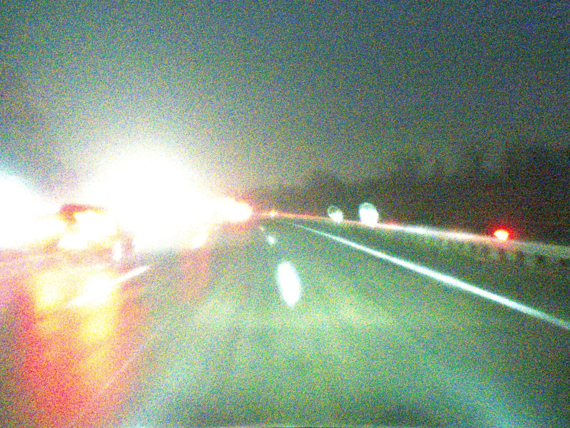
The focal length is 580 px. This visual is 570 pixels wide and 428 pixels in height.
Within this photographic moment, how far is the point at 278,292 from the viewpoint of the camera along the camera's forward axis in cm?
1103

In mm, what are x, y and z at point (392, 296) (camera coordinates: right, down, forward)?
(1962, 1430, 10403)

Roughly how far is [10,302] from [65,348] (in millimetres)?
3653

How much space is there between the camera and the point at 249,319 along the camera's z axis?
831cm

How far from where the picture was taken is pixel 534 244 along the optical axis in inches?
661

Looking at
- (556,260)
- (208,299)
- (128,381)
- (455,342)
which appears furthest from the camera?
(556,260)

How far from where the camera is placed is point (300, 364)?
6.00 meters

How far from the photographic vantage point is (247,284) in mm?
12271

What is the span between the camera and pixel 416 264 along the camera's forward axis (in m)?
16.5

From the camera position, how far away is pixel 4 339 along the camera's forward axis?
279 inches

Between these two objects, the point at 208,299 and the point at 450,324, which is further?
the point at 208,299

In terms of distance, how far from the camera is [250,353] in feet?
20.6

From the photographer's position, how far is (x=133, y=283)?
12298mm

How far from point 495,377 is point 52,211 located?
11816 millimetres

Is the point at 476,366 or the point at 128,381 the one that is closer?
the point at 128,381

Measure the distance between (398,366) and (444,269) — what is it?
27.8ft

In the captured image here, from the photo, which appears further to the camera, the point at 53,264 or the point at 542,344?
the point at 53,264

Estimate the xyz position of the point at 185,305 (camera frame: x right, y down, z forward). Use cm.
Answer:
(-161, 141, 941)

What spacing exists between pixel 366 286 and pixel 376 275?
7.74 feet

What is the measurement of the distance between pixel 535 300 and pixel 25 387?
25.3 feet

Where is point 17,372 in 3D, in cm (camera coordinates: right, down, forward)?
(-258, 146, 566)

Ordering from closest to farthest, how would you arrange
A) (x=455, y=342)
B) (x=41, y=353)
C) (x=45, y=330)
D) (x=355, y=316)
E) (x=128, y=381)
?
1. (x=128, y=381)
2. (x=41, y=353)
3. (x=455, y=342)
4. (x=45, y=330)
5. (x=355, y=316)

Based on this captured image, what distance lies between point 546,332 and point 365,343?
8.56 ft
